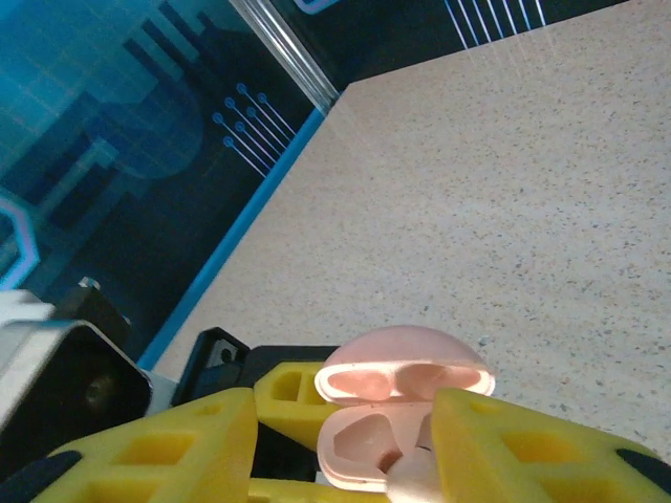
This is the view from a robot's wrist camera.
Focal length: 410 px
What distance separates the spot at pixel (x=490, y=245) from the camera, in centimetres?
36.5
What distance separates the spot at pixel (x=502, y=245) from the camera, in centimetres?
35.7
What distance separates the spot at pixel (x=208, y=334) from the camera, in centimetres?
17.3
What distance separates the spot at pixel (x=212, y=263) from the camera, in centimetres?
72.4
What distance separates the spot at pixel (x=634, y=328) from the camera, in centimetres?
25.9
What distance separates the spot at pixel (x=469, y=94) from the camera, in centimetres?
52.2
